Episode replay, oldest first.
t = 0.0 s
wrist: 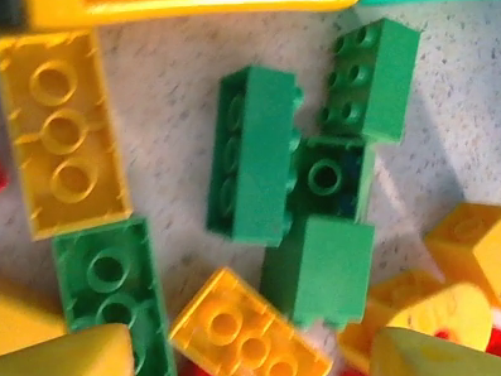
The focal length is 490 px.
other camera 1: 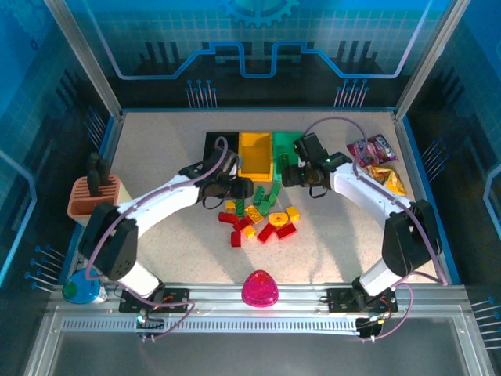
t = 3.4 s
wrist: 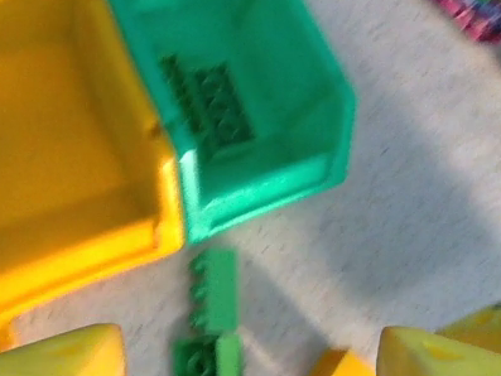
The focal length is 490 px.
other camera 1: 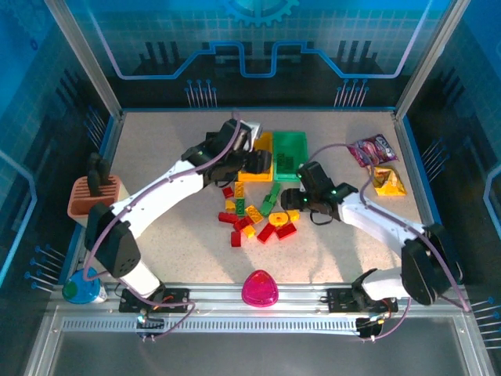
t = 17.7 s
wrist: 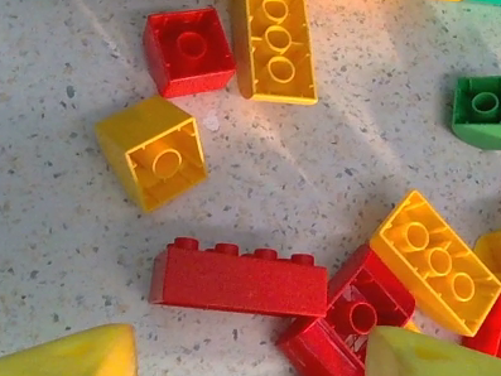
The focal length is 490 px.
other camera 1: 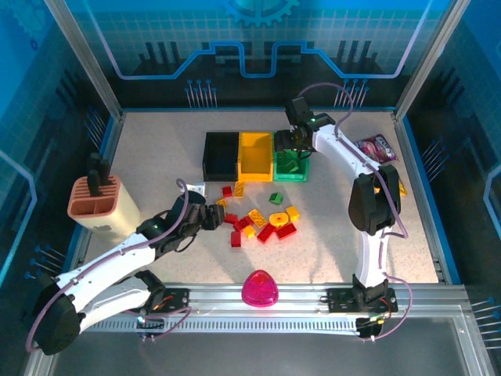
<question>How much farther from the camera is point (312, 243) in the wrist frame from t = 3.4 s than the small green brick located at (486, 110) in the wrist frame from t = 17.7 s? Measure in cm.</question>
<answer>7.9</answer>
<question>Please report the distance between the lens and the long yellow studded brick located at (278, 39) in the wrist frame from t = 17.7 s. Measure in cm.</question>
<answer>23.2</answer>
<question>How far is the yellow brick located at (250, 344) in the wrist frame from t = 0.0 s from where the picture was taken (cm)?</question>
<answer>19.1</answer>
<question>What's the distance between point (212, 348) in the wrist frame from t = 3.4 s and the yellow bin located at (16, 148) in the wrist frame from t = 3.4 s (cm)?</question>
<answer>17.1</answer>
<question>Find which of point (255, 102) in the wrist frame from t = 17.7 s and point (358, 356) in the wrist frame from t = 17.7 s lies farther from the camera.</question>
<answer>point (255, 102) in the wrist frame from t = 17.7 s</answer>
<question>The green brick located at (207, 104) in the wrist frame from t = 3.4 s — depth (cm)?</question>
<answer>33.3</answer>
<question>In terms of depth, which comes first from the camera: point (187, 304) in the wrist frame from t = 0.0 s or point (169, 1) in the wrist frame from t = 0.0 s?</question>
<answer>point (169, 1) in the wrist frame from t = 0.0 s</answer>
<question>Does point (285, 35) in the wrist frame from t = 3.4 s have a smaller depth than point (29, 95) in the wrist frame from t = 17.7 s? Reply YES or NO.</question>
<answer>NO</answer>
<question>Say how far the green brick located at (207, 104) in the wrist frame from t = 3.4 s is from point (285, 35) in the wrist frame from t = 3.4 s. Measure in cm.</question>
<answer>6.9</answer>
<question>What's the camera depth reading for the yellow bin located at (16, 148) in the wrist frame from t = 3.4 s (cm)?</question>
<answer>30.1</answer>
